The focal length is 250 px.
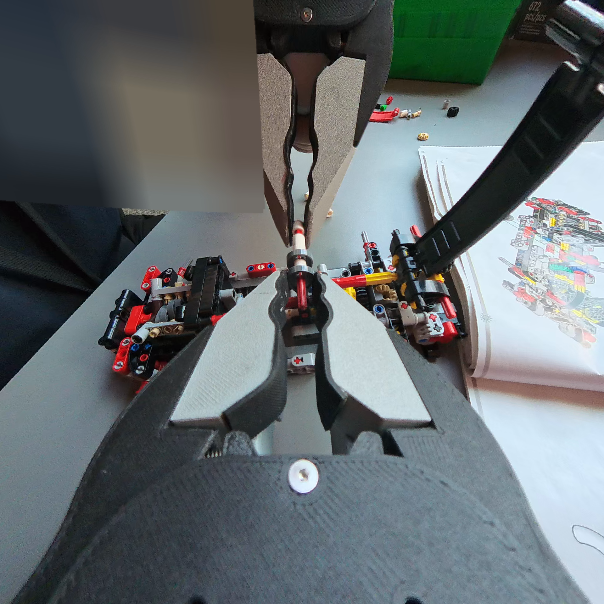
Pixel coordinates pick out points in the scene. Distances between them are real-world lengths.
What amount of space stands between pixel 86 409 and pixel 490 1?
60.0 cm

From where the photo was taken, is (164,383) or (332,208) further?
(332,208)

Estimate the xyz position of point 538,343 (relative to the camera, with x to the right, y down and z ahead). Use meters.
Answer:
(0.131, 0.023, 0.140)

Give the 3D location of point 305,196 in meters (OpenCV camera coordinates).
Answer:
(0.004, -0.114, 0.273)

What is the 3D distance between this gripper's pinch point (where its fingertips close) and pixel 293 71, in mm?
127

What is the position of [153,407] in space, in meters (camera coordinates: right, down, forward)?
(-0.039, 0.028, 0.066)

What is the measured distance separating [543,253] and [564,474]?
0.14m

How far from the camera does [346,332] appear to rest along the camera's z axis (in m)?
0.09

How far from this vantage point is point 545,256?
0.594 feet

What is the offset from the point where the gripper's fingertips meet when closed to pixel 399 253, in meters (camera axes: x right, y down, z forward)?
(0.061, -0.016, 0.004)

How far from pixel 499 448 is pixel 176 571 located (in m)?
0.07

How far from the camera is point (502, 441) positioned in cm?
13.6

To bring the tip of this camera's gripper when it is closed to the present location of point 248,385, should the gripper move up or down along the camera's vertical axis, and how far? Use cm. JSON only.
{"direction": "down", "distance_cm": 3.8}

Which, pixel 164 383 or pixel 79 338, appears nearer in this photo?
pixel 164 383

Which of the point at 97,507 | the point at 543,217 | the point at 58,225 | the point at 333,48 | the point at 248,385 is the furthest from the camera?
the point at 58,225

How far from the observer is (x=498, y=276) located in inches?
6.70

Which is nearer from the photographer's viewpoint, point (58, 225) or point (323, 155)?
point (323, 155)

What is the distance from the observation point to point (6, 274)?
21.0 cm

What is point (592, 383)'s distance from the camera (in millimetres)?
133

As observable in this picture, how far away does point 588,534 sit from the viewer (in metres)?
0.11

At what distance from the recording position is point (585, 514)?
0.385 ft

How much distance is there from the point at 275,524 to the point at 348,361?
1.81 inches

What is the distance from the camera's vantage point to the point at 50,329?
24.1 cm

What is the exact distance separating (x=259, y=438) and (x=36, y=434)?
15.3 centimetres

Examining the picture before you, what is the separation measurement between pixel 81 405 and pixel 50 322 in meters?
0.12

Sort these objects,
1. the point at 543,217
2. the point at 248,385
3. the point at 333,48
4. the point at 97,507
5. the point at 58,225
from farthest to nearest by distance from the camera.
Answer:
the point at 58,225 > the point at 543,217 > the point at 333,48 > the point at 248,385 > the point at 97,507

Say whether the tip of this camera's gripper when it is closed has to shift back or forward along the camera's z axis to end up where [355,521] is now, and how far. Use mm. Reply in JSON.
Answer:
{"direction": "back", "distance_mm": 109}
